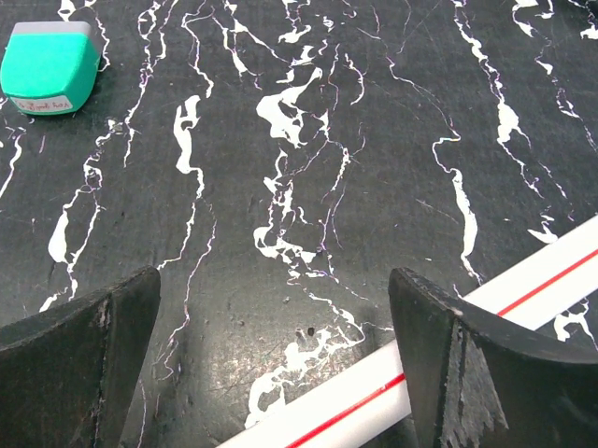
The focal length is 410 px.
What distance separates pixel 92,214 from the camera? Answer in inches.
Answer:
7.8 inches
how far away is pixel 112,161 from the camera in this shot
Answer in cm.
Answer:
21.2 centimeters
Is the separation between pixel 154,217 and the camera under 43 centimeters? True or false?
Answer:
true
